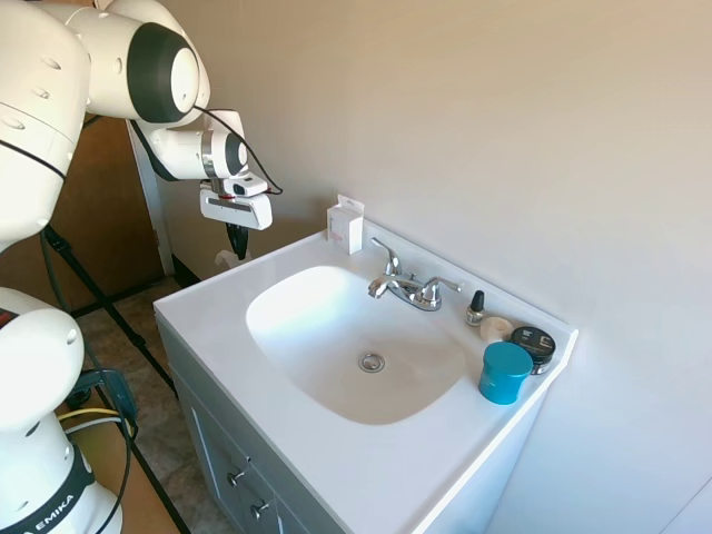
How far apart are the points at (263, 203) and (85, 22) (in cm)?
54.2
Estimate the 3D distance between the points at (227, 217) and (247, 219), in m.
0.065
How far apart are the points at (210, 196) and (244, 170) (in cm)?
12.0
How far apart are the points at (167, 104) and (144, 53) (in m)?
0.050
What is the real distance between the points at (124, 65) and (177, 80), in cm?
5.0
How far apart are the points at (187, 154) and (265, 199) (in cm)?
19.5
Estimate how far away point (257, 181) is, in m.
0.969
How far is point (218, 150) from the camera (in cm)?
83.3
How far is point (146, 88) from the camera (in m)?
0.446
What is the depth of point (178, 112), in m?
0.485
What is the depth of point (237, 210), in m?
0.992
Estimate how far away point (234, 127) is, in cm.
90.2
